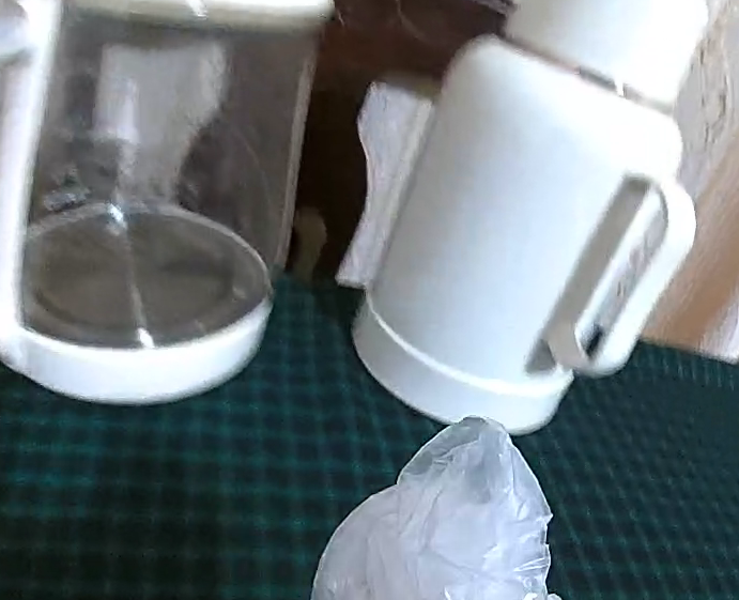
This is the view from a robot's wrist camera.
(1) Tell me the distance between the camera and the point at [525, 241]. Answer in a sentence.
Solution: Relative to the camera, the point at [525, 241] sits at a depth of 28.5 centimeters.
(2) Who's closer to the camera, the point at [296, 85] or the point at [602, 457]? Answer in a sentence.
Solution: Of the point at [296, 85] and the point at [602, 457], nearest the camera position is the point at [296, 85].
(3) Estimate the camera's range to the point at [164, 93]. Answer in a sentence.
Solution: The point at [164, 93] sits 23.6 centimeters from the camera.
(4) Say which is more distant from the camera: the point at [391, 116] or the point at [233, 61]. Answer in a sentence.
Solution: Between the point at [391, 116] and the point at [233, 61], the one lying at greater depth is the point at [391, 116].
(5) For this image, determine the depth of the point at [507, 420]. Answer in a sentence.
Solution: The distance from the camera to the point at [507, 420] is 32.9 centimeters.
